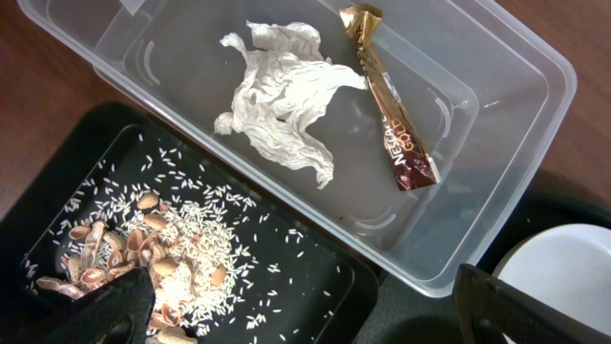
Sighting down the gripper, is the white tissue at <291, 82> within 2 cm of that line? nope
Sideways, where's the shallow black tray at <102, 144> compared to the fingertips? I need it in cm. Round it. left: 18 cm
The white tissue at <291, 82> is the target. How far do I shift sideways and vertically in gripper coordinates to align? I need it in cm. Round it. left: 1 cm; up: 3 cm
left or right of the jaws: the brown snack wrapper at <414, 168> right
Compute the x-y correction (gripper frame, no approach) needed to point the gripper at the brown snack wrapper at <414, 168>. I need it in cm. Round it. right: 10 cm; down: 4 cm
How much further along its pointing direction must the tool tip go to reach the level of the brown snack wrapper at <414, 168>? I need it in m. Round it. 0.17 m
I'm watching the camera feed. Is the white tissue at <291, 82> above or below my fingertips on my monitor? above
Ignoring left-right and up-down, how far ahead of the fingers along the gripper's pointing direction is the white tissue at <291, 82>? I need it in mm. 179 mm
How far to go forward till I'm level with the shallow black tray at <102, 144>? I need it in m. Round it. 0.18 m
